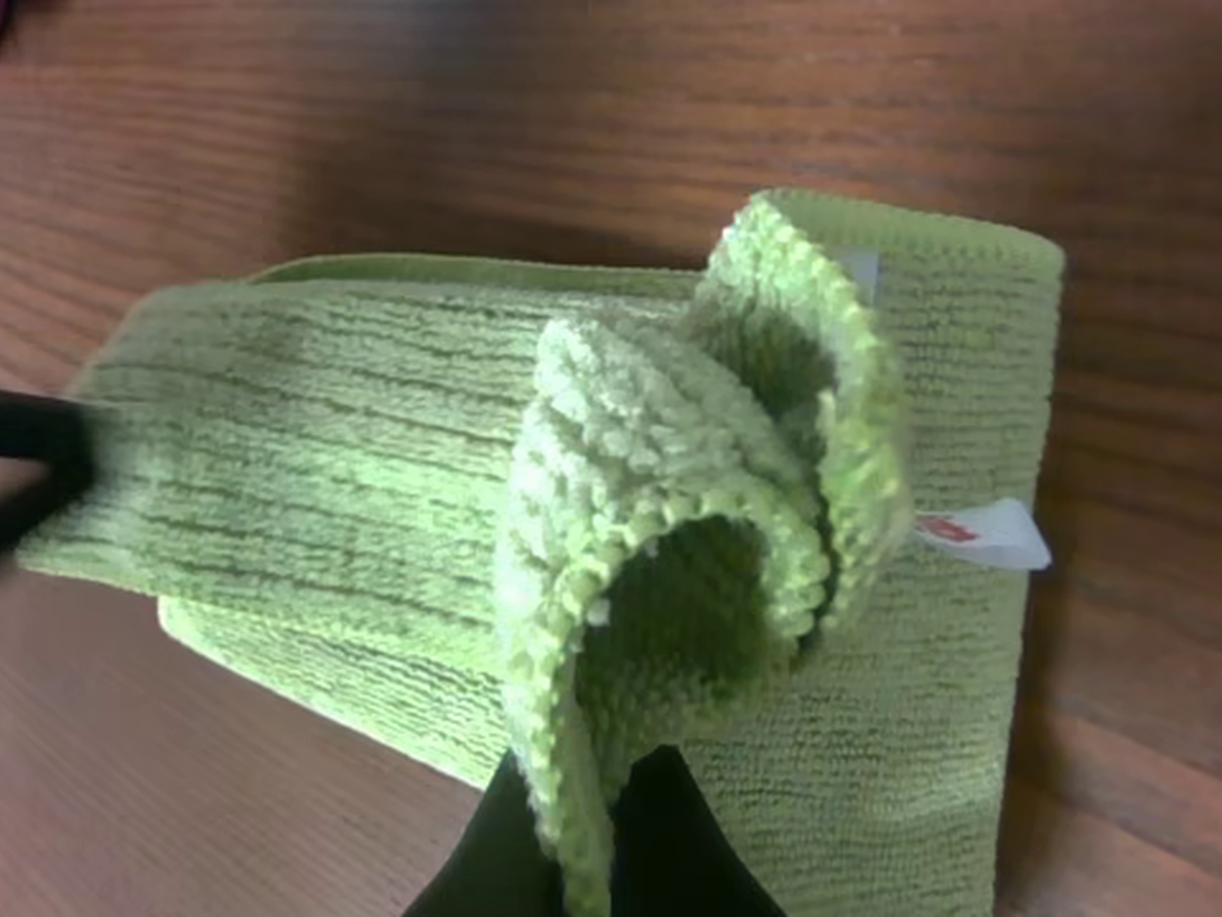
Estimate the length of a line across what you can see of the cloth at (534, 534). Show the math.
Real size ≈ 15.3 cm
Opposite edges: (106, 485), (1024, 591)
Size in the image = √((1024 − 106)² + (591 − 485)²) = 924 px
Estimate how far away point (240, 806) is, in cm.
22.8
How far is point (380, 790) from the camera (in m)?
0.203
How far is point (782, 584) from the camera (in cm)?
7.4
